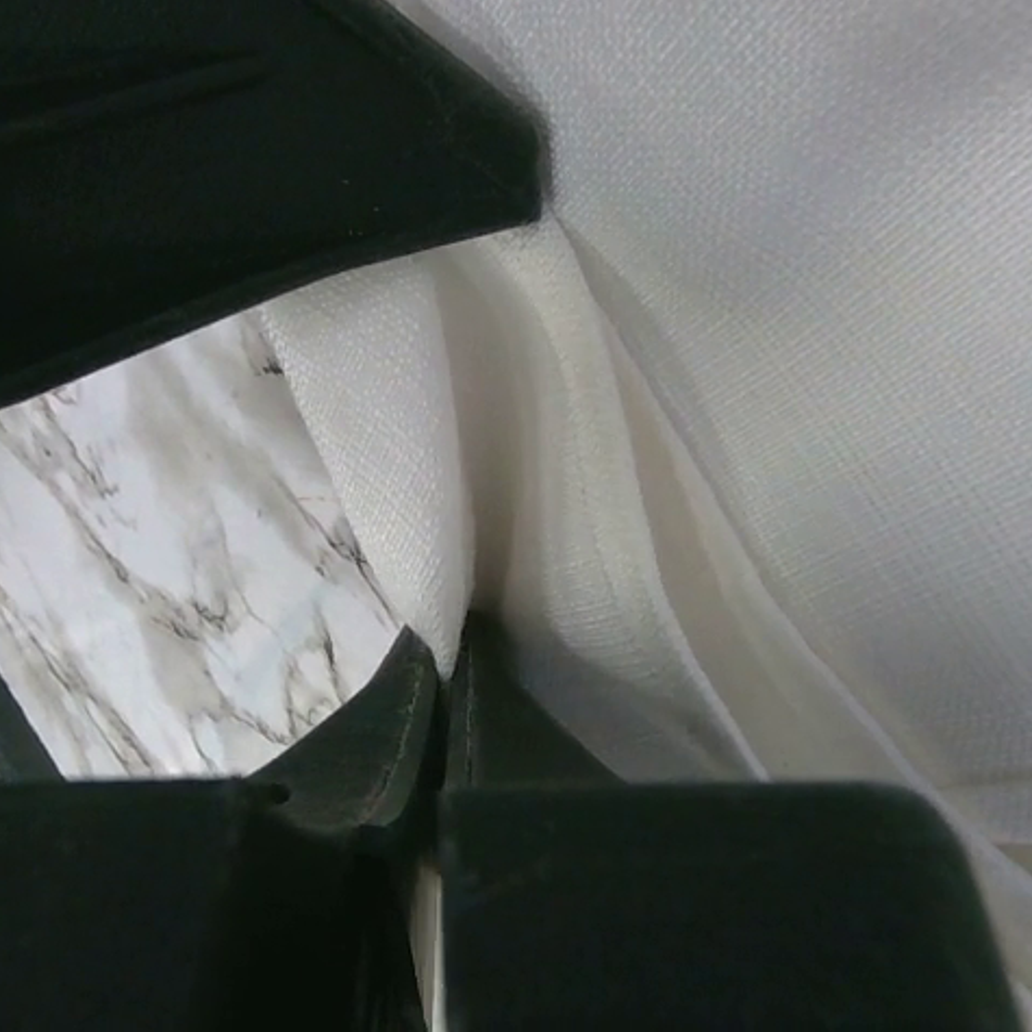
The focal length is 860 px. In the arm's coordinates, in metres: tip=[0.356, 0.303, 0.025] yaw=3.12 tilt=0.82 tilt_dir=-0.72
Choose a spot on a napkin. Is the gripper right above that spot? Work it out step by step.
Napkin: pixel (876, 320)
Going straight down, the gripper lands at: (483, 615)
Offset right in the picture ~ 0.061 m
Offset up in the picture ~ 0.058 m
Picture right, in the arm's axes = (cos(yaw), sin(yaw)) = (cos(3.12), sin(3.12)) = (-1.000, 0.022)
Picture up, in the arm's axes = (-sin(yaw), cos(yaw)) = (-0.022, -1.000)
Move = offset right * picture right + offset up * picture up = 0.061 * (-1.000, 0.022) + 0.058 * (-0.022, -1.000) = (-0.062, -0.057) m
Goal = tip + move = (0.356, 0.303) + (-0.062, -0.057) = (0.294, 0.246) m
Length of the move = sqrt((-0.062)**2 + (-0.057)**2) = 0.084 m
Lined up (within 0.02 m)? 0.084 >= 0.02, so no
